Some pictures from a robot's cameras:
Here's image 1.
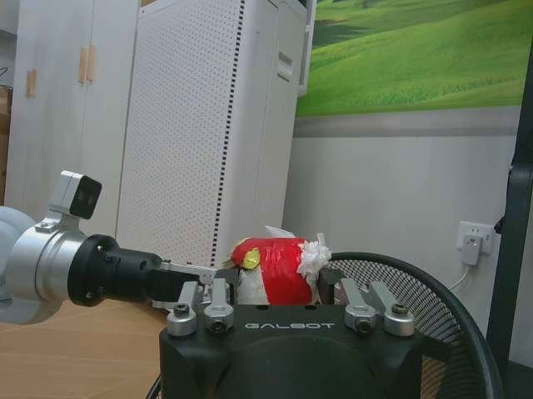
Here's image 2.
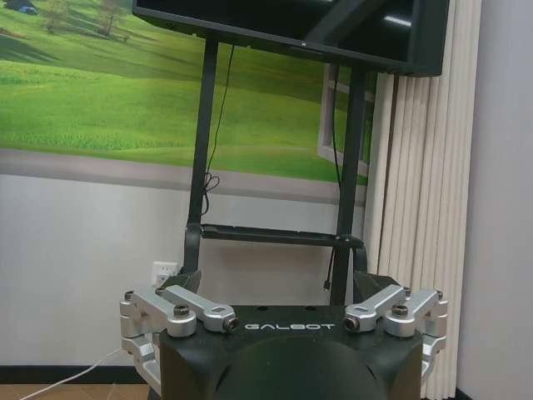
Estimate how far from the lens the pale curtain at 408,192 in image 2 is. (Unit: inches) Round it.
Relative to the camera, the pale curtain at 408,192 in image 2 sits at a depth of 44 in.
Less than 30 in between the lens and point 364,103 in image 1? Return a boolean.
false
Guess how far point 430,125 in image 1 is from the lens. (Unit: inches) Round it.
Relative to the camera, point 430,125 in image 1 sits at a depth of 40 in.
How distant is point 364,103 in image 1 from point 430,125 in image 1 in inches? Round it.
The segment joining point 430,125 in image 1 and point 364,103 in image 1 has a length of 9 in.
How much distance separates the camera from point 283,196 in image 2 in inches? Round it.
Point 283,196 in image 2 appears at a camera distance of 47 in.
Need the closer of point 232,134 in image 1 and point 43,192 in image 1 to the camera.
Out of point 232,134 in image 1 and point 43,192 in image 1, closest to the camera is point 232,134 in image 1.
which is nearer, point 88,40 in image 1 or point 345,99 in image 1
In the depth comparison of point 88,40 in image 1 and point 345,99 in image 1, the closer one is point 345,99 in image 1.
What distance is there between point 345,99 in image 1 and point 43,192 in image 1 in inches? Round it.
The Euclidean distance from point 345,99 in image 1 to point 43,192 in image 1 measures 65 in.
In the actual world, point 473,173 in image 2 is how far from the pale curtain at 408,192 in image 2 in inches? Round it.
Measured point to point, point 473,173 in image 2 and the pale curtain at 408,192 in image 2 are 11 in apart.
